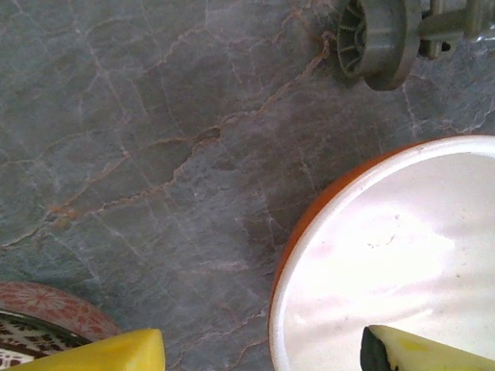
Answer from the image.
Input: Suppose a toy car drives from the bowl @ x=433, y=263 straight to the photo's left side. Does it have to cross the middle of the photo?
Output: yes
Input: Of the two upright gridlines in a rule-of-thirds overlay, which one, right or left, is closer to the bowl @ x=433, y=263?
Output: right
